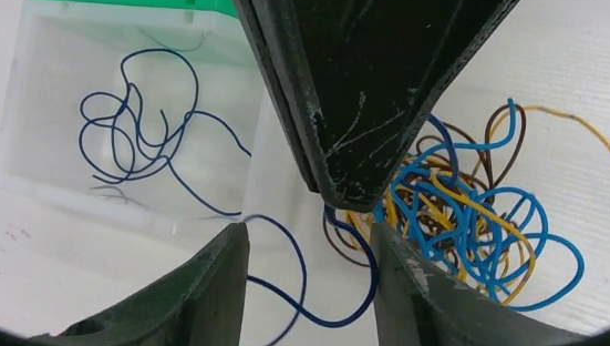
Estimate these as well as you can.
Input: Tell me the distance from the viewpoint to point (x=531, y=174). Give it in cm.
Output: Looking through the camera, point (x=531, y=174) is about 26.5 cm away.
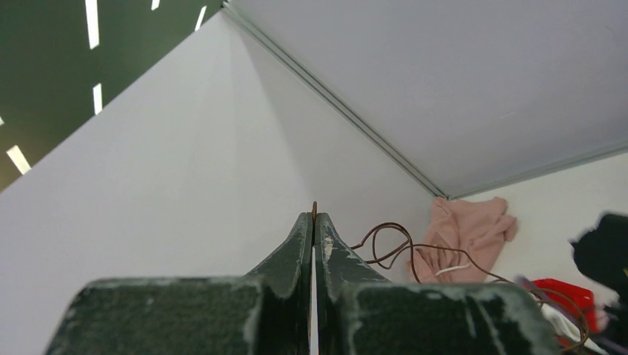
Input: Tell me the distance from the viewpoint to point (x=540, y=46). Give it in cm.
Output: Looking through the camera, point (x=540, y=46) is about 68.4 cm away.
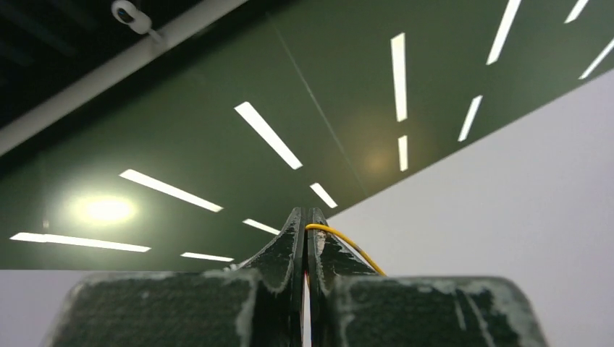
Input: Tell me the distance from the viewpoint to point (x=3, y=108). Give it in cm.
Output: Looking through the camera, point (x=3, y=108) is about 103.2 cm away.
